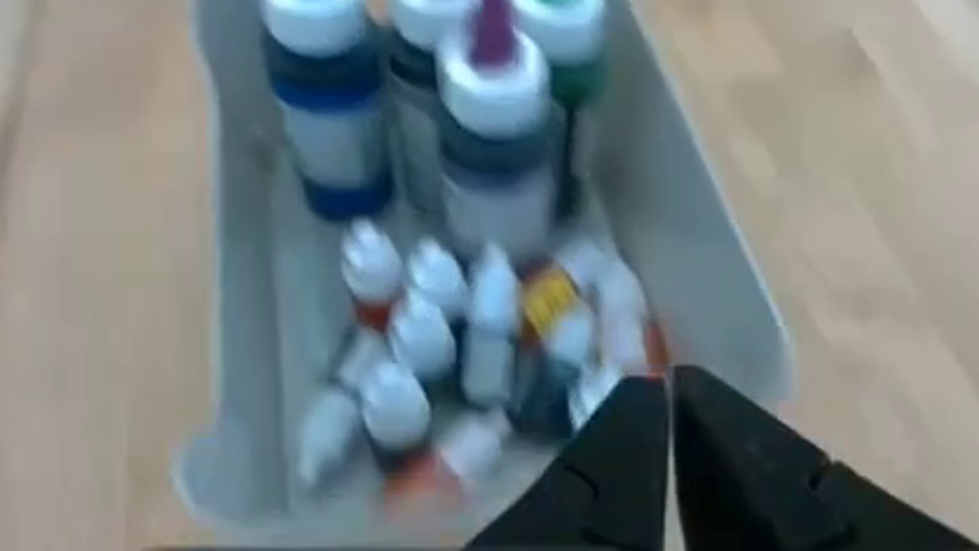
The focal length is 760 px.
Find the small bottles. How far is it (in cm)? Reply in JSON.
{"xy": [441, 355], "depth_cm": 22.6}
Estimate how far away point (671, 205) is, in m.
0.240
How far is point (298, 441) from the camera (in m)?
0.235
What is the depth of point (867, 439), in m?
0.257
